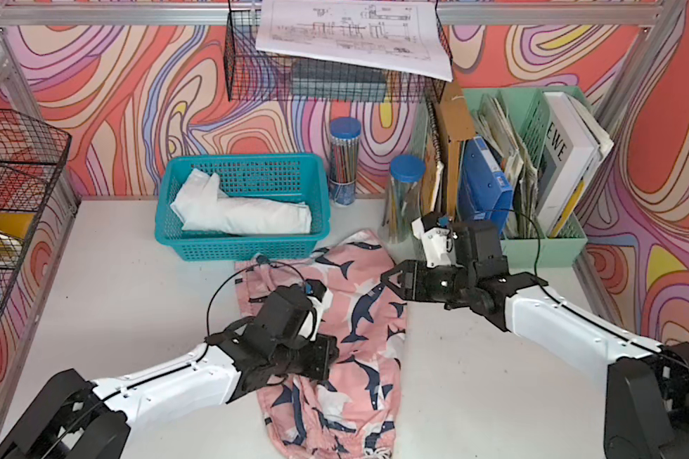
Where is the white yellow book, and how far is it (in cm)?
(577, 143), 94.4 cm
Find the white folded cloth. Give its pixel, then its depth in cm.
(200, 204), 111.7 cm
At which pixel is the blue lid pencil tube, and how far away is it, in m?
(345, 145), 1.093 m
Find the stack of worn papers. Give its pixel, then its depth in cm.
(525, 216), 102.0 cm
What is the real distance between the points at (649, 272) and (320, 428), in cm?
70.2
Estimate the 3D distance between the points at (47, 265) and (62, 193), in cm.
17.6
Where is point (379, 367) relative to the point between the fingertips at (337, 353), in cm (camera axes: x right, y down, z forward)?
7.7, 3.2, 4.1
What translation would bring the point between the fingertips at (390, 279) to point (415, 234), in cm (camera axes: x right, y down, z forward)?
3.1, -7.9, -5.9
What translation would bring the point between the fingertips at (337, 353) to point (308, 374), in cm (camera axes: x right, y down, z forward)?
-5.0, 1.1, -9.2
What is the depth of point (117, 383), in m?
0.507
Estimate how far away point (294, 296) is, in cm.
70.4
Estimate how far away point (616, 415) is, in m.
0.482
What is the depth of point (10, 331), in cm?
101.7
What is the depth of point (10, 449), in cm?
46.2
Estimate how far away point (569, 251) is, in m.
1.057
